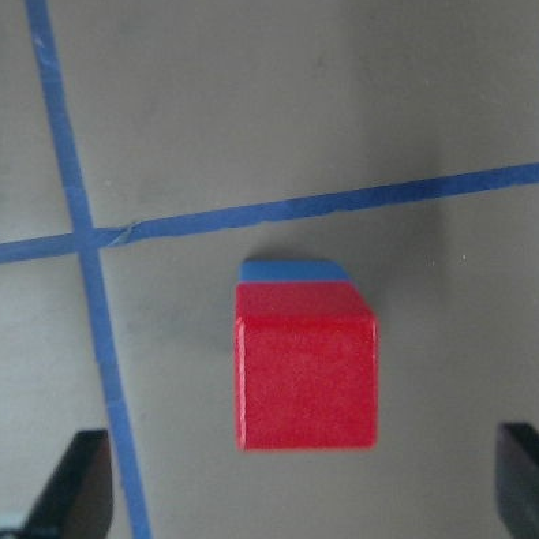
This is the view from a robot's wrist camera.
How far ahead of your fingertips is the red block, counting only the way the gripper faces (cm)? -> 5.2
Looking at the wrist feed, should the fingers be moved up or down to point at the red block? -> up
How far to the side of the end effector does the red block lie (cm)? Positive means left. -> -0.6
